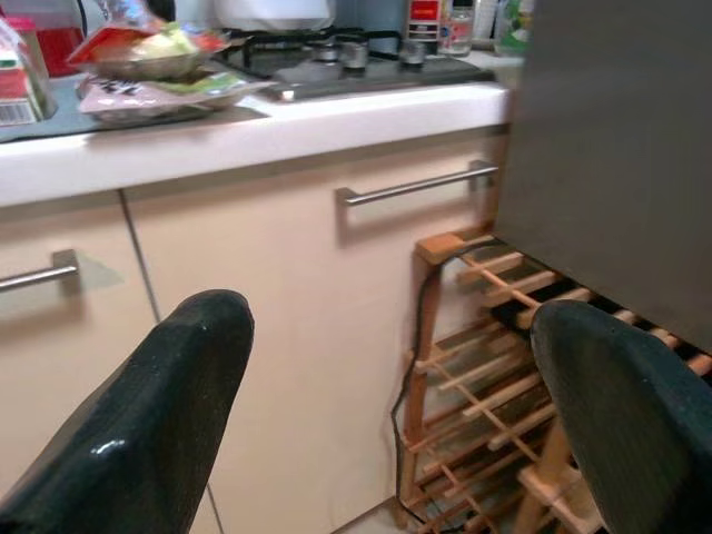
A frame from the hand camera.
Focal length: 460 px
Operator: Which is the more distant of the spot at pixel (417, 20) and the spot at pixel (435, 92)?
Robot: spot at pixel (417, 20)
Operator: dist the spot at pixel (187, 264) to the spot at pixel (435, 92) (centimetres)? Just the number.
Robot: 30.9
Operator: How far into the scene is the spot at pixel (623, 355), counting from the camera (centimetres)? Just the number.
Robot: 7.4
